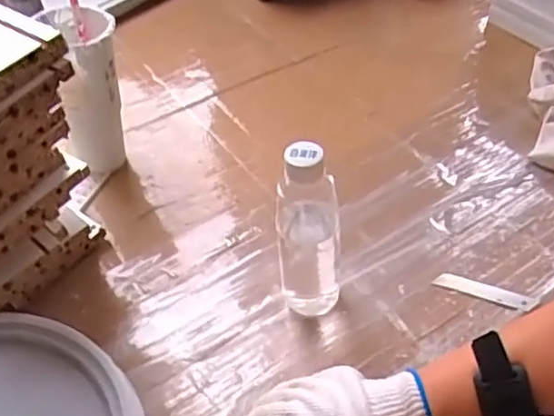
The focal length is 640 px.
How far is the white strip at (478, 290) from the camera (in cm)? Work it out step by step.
Edge pixels: (436, 277), (534, 308)
Physical span ≈ 10.4 cm
Span in the image = √((534 − 436)² + (308 − 277)²) = 103 px
Depth = focal length × physical span ÷ span in the image = 640 × 10.4 ÷ 103 = 64.6 cm
